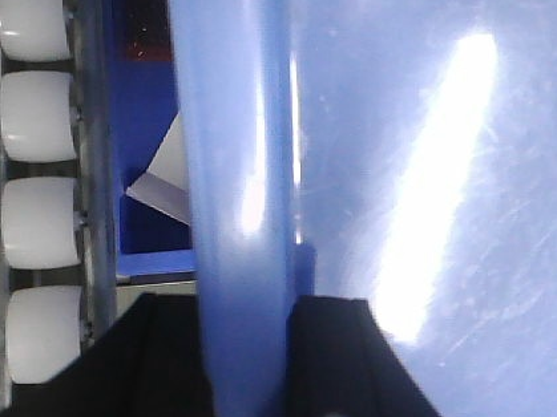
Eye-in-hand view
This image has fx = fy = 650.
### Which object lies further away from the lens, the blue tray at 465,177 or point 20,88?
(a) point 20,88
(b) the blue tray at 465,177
a

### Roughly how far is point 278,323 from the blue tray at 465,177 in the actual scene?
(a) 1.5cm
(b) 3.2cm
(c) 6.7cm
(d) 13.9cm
c

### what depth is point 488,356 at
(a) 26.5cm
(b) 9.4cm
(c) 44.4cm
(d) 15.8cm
d

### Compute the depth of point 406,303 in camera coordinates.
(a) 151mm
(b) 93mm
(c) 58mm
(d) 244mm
a

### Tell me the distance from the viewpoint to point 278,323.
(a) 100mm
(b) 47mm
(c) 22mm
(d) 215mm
a

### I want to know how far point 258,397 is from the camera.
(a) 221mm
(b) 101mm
b

